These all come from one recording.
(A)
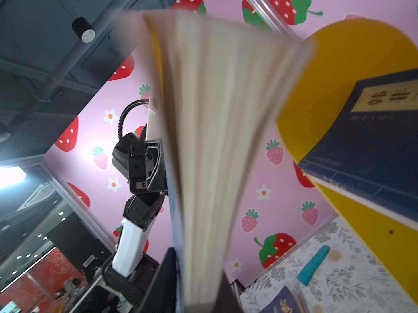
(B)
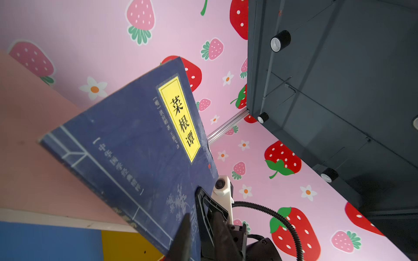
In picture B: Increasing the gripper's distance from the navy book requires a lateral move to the right.
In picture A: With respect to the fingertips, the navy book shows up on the right side of the frame.
